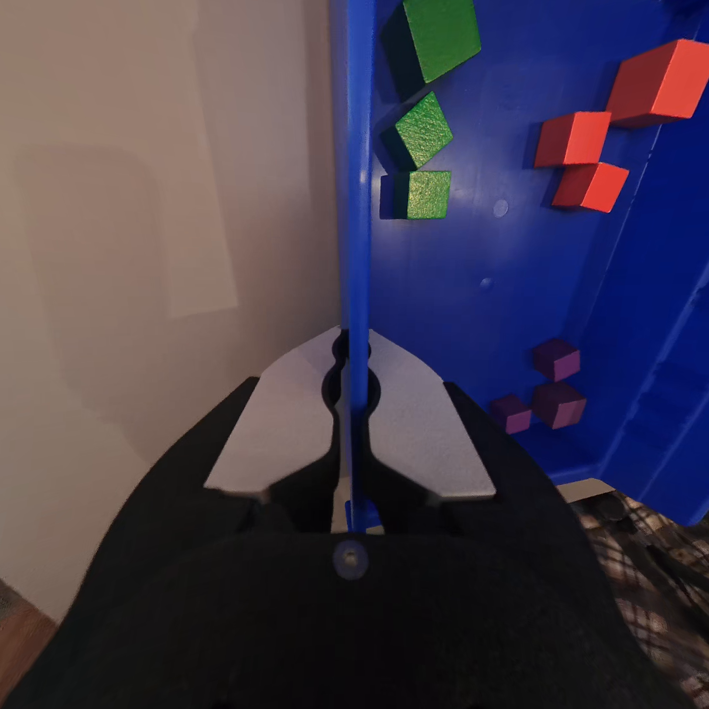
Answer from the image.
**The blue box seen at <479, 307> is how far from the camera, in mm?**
It's 194 mm away.

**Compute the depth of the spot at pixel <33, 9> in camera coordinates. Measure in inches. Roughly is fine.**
The spot at pixel <33, 9> sits about 4 in away.

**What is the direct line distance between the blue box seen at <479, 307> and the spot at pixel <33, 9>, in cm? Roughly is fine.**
Roughly 23 cm.

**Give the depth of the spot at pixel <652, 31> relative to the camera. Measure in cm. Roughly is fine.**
It's 14 cm away.

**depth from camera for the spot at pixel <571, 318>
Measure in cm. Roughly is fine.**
The spot at pixel <571, 318> sits about 21 cm away.

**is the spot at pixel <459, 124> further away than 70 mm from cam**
Yes.

